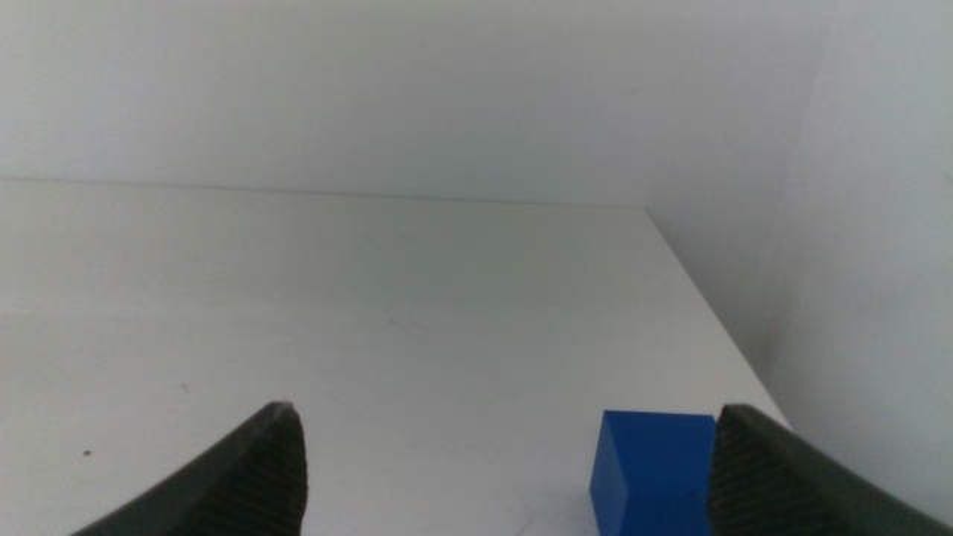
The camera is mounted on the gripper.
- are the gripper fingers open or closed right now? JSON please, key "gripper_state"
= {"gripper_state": "open"}
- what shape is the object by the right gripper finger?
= It's a box-like block with flat faces and straight edges.
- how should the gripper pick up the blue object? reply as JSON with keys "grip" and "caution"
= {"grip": "center the open fingers over the block and close on two opposite flat faces", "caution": "shift right first, the right finger is currently overlapping the block"}
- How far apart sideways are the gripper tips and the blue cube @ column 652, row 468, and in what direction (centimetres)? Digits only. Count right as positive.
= 6.3
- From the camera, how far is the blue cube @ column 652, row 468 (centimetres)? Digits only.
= 26.9
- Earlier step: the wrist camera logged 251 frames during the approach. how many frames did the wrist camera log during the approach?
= 251 frames
